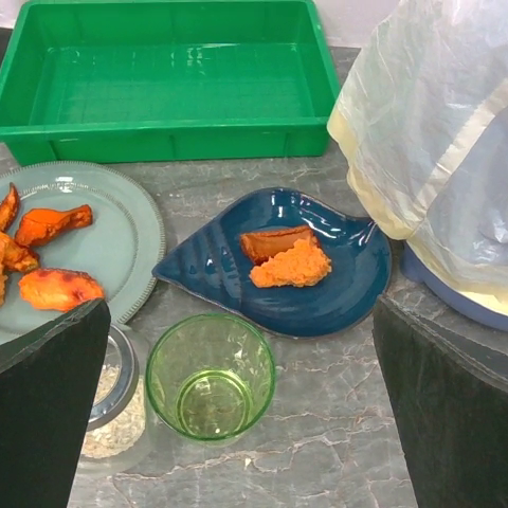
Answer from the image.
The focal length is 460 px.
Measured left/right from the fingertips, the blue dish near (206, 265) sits 3.2 centimetres to the left.
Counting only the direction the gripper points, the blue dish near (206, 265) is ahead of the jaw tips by 17.9 centimetres.
